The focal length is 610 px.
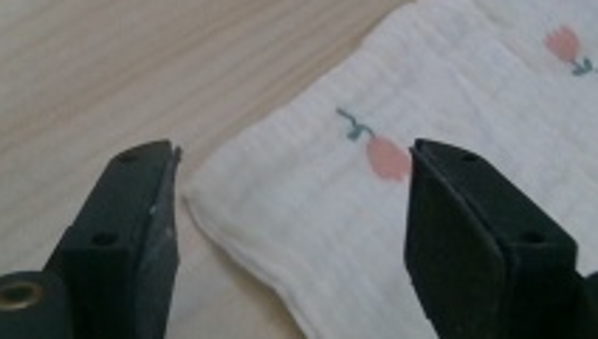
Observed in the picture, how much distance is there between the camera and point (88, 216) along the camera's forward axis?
7.8 cm

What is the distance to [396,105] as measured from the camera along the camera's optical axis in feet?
0.65

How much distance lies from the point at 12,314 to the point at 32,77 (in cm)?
11.5

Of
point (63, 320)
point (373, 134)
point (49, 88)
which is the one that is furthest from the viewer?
point (373, 134)

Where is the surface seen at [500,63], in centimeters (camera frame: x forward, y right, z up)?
(22.6, 7.1, 3.8)

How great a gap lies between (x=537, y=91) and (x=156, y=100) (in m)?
0.13

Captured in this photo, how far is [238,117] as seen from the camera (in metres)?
0.18

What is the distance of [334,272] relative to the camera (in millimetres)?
160

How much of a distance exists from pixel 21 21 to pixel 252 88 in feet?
0.23

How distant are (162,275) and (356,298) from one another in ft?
0.26

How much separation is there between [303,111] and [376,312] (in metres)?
0.06

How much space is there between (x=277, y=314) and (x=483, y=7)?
15.3cm

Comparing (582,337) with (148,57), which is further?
(148,57)

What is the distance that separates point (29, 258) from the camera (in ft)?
0.45

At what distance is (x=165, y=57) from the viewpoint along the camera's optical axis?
7.10 inches

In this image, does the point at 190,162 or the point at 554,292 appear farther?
the point at 190,162

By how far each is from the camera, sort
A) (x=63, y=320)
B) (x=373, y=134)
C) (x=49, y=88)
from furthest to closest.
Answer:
(x=373, y=134) → (x=49, y=88) → (x=63, y=320)

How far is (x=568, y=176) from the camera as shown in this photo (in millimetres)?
204

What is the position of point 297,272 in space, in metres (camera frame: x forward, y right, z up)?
(0.157, -0.001, -0.026)

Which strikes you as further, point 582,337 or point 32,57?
point 32,57

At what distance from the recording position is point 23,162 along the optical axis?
0.487 ft

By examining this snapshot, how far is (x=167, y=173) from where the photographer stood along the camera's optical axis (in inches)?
3.70

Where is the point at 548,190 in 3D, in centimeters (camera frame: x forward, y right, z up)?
(19.8, 7.6, -0.6)
